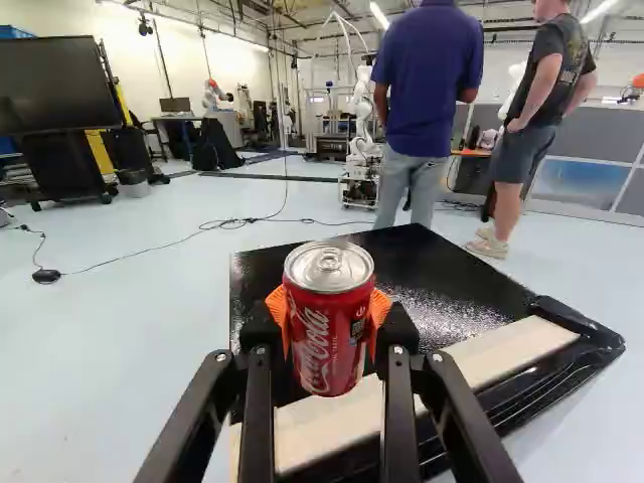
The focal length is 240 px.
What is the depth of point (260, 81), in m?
7.326
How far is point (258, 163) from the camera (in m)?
5.620
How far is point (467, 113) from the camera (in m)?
2.871
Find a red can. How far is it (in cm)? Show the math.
Pixel: (319, 346)
Endpoints: (288, 318), (367, 318)
Apparent size = 367 - 288 = 79 px
Physical size ≈ 4.9 cm
Distance = focal length · physical size / apparent size = 240 · 4.9 / 79 = 14.9 cm
